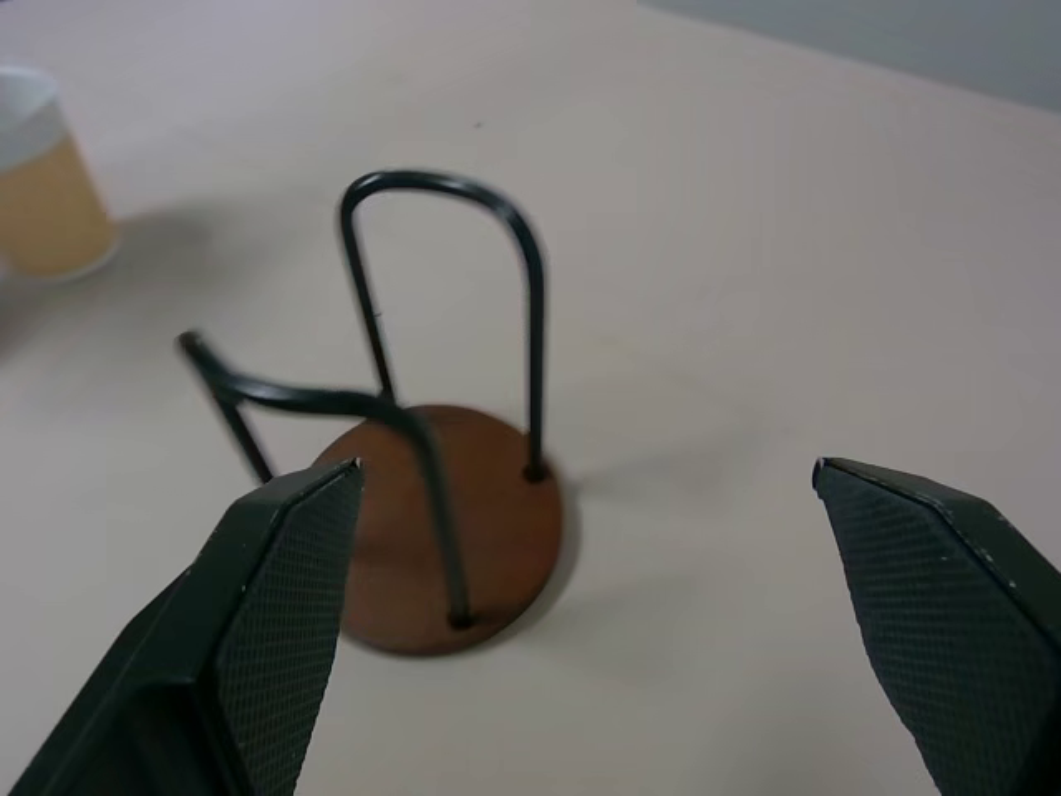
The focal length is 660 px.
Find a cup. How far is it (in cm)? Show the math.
Pixel: (57, 231)
Edges: (58, 106), (58, 276)
Size in the image = 276 - 106 = 170 px
Physical size ~ 8.3 cm
Depth = focal length * physical size / size in the image = 660 * 8.3 / 170 = 32.2 cm
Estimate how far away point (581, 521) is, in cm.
24.6
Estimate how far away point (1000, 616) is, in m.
0.065
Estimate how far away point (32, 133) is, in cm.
29.5
